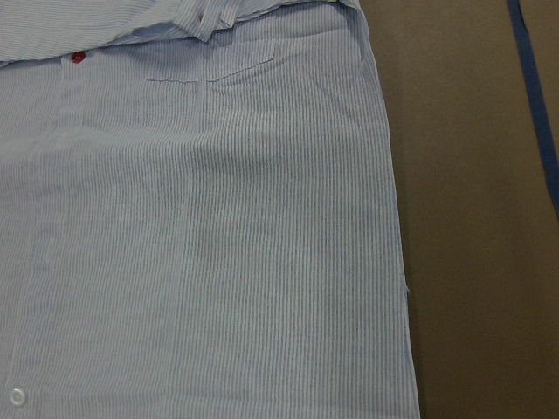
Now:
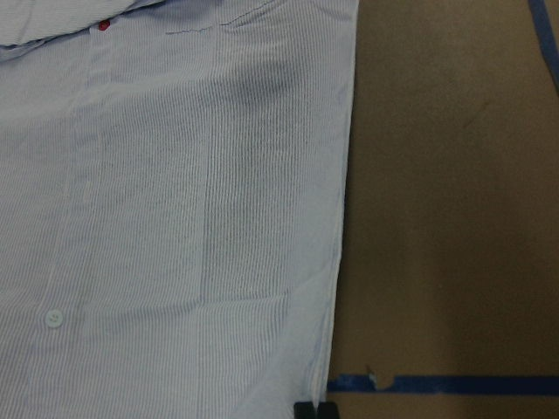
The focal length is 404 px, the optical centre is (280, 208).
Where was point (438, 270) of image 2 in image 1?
out of view
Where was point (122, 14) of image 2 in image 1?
[99, 48]
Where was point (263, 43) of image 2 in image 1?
[253, 109]
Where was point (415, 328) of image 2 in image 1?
out of view
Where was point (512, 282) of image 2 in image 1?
out of view
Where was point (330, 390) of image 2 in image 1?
out of view
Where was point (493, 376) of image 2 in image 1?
out of view
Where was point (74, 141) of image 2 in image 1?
[37, 190]
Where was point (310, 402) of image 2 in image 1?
out of view
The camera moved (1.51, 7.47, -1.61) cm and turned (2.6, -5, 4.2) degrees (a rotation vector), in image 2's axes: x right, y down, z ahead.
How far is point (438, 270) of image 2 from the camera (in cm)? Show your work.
Match in image 1: out of view, so can't triangulate
Depth by eye: about 24.6 cm
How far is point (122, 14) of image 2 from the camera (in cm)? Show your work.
Match in image 1: (99, 48)
Lens distortion: small
With the camera's turn undone = (99, 48) rotated by (-2.6, 5, -4.2) degrees = (132, 86)
Parallax in y = 86 - 14 = 72 px
Pixels from centre = 86 - 208 = -122 px
Depth = (focal length * move down - pixels from centre * move ahead) / parallax = (404 * 7.47 - (-122) * (-1.61)) / 72 = (3017.88 - 196.42) / 72 = 2821.46 / 72 = 39.2 cm
